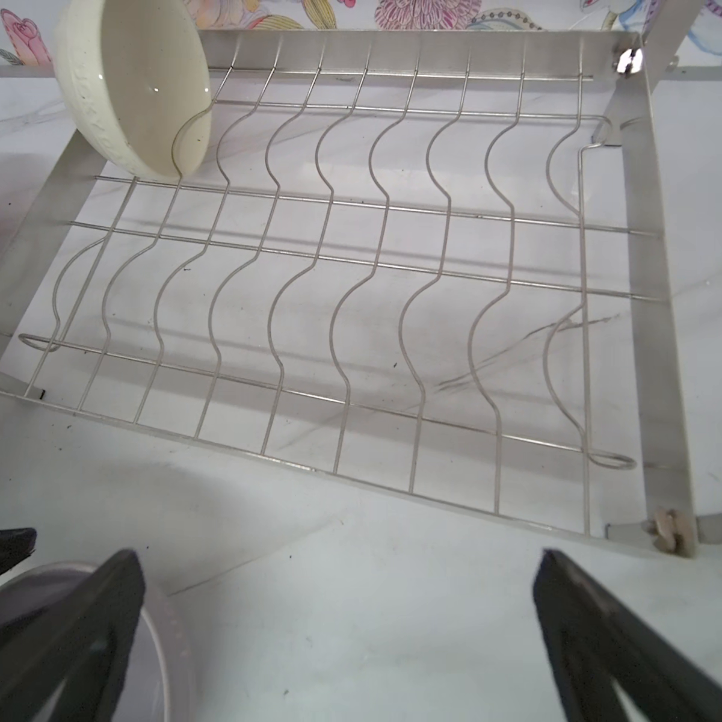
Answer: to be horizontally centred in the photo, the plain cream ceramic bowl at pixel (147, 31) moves right.
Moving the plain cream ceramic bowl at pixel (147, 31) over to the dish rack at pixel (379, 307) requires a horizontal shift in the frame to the right.
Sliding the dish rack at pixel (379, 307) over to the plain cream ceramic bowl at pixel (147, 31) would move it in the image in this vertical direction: up.
